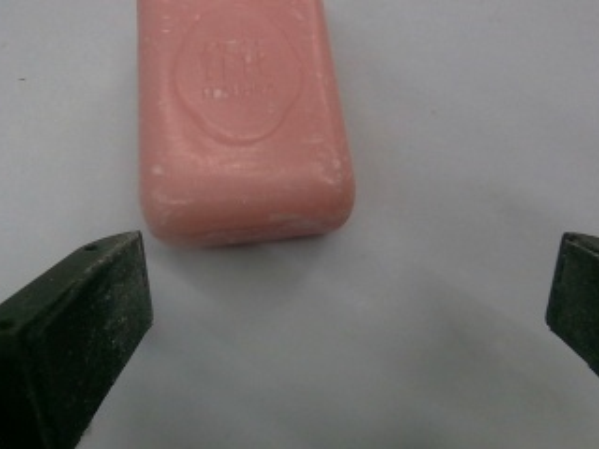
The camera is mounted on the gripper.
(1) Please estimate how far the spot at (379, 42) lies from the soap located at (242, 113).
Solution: They're about 0.068 meters apart.
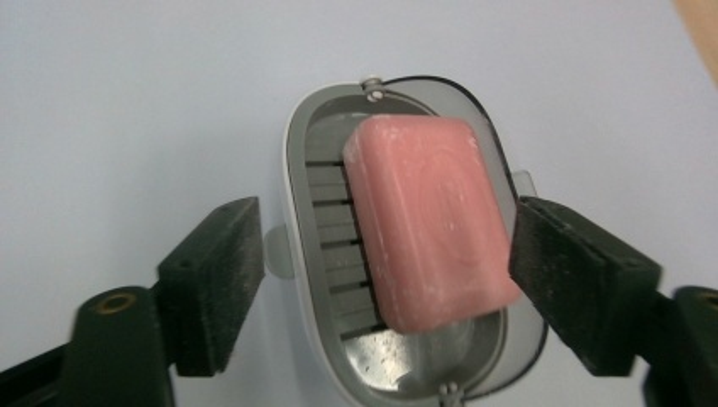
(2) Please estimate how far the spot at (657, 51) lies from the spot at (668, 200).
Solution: They're about 0.092 meters apart.
